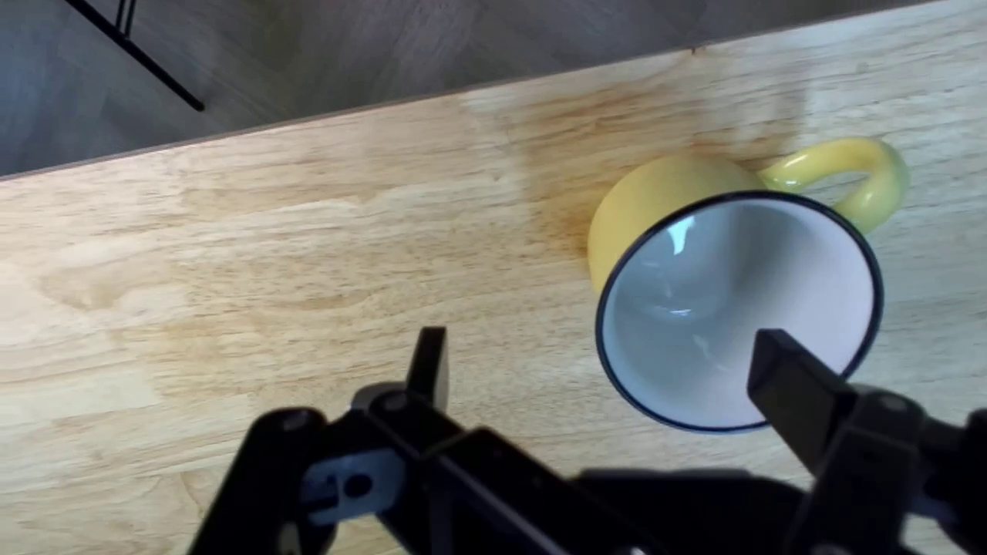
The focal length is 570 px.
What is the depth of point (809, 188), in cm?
26.3
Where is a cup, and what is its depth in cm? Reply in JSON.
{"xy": [725, 300], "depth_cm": 27.5}
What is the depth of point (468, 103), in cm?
25.4
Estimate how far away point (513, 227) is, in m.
0.277
